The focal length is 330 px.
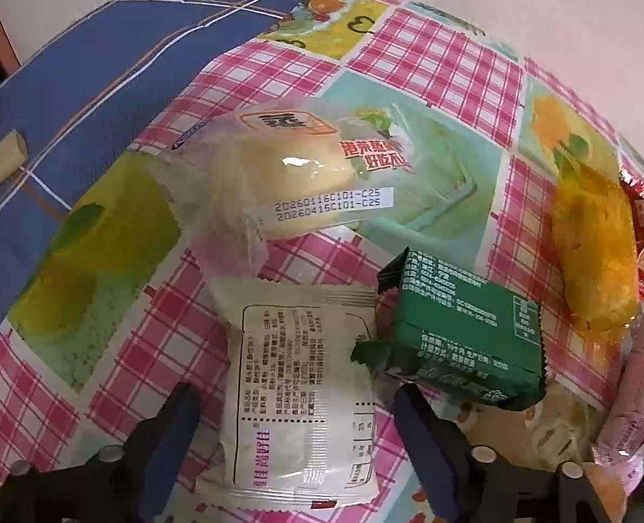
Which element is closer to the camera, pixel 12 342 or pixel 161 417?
pixel 161 417

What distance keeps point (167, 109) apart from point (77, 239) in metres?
0.09

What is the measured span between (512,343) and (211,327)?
116 mm

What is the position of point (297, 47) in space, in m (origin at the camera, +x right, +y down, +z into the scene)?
(-0.014, -0.155, 0.204)

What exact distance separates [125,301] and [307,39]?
0.710 ft

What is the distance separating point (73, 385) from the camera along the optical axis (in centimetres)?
10.4

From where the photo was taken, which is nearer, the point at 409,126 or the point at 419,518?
the point at 419,518

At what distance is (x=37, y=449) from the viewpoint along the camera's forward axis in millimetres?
88

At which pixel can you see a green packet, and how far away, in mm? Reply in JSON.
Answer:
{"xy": [463, 341], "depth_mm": 101}

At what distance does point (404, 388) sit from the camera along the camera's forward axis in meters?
0.11

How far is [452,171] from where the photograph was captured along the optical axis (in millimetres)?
171

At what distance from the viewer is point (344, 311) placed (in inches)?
4.88

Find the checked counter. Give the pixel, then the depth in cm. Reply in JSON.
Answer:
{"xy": [40, 396], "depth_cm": 9.8}

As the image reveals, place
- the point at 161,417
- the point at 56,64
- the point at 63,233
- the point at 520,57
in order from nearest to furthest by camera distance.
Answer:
the point at 161,417
the point at 63,233
the point at 56,64
the point at 520,57

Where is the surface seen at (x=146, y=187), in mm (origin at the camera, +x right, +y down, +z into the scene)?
(-85, -38, 145)

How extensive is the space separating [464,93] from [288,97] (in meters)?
0.13

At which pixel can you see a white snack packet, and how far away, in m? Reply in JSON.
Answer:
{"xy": [300, 400], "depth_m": 0.100}

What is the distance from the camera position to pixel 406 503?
0.345 feet

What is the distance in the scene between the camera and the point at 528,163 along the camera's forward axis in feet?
0.61

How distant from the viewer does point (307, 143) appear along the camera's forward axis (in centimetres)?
10.5
